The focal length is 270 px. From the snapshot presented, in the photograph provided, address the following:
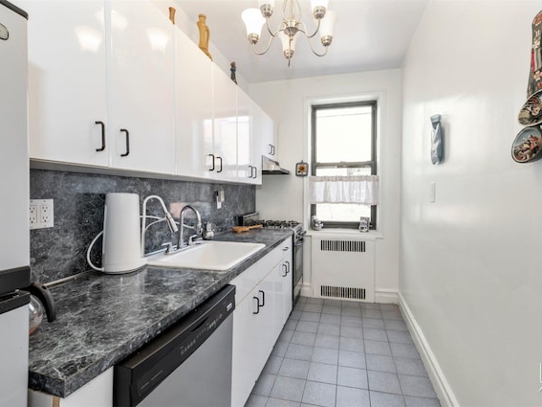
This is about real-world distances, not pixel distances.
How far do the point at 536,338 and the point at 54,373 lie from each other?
4.27ft

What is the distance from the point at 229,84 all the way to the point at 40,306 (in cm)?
184

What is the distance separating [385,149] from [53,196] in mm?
3052

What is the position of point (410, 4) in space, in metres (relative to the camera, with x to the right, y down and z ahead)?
(1.07, -1.52, 2.05)

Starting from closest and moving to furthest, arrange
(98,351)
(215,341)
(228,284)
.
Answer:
(98,351)
(215,341)
(228,284)

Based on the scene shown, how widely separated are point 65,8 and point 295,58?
2355mm

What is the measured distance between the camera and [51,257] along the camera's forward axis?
111 centimetres

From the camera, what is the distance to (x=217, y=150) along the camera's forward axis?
1873 mm

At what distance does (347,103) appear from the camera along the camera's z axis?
339 cm

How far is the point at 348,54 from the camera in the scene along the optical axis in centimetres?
276

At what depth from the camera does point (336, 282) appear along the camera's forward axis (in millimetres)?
3232

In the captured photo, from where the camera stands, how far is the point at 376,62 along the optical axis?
2.95m

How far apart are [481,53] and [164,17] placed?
1.49 m

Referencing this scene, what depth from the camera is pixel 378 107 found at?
321cm

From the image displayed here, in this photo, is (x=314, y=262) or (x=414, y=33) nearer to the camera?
(x=414, y=33)

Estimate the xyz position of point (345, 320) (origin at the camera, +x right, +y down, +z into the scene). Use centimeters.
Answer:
(75, 118, 271)

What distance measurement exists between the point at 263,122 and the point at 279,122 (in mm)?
585

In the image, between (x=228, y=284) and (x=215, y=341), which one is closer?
(x=215, y=341)

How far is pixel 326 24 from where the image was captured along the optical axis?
63.7 inches

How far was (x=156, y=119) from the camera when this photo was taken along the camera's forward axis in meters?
1.28

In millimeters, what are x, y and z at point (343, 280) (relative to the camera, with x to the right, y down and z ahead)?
(872, 917, 3214)

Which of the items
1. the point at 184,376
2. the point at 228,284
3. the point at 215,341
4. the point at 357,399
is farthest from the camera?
the point at 357,399

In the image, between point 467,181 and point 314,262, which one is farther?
point 314,262
